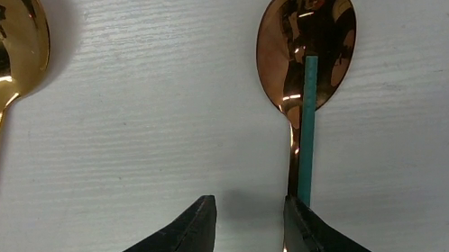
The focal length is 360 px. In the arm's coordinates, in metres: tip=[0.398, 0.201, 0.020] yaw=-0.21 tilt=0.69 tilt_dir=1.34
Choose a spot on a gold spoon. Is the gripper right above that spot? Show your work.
Gold spoon: at (5, 32)
Spot straight below the gripper: (248, 195)
Gap right in the image ≈ -0.088 m
Gap up in the image ≈ 0.069 m
Image right, in the arm's axes = (cos(yaw), sin(yaw)) = (cos(-0.21), sin(-0.21)) = (0.978, -0.208)
Image up, in the arm's axes = (-sin(yaw), cos(yaw)) = (0.208, 0.978)
Move = gap right × image right + gap up × image up = -0.088 × (0.978, -0.208) + 0.069 × (0.208, 0.978) = (-0.072, 0.086) m
Goal = tip + move = (0.398, 0.201) + (-0.072, 0.086) = (0.326, 0.287) m
Distance to move = √((-0.072)² + 0.086²) = 0.112 m
Lined up (within 0.02 m)? 0.112 ≥ 0.02, so no
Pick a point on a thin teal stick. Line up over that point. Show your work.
Thin teal stick: at (310, 76)
Spot straight below the gripper: (248, 195)
Gap right in the image ≈ 0.026 m
Gap up in the image ≈ 0.054 m
Image right, in the arm's axes = (cos(yaw), sin(yaw)) = (cos(-0.21), sin(-0.21)) = (0.978, -0.208)
Image up, in the arm's axes = (-sin(yaw), cos(yaw)) = (0.208, 0.978)
Move = gap right × image right + gap up × image up = 0.026 × (0.978, -0.208) + 0.054 × (0.208, 0.978) = (0.037, 0.047) m
Goal = tip + move = (0.398, 0.201) + (0.037, 0.047) = (0.435, 0.248) m
Distance to move = √(0.037² + 0.047²) = 0.060 m
Lined up before the move (within 0.02 m)? 0.060 ≥ 0.02, so no
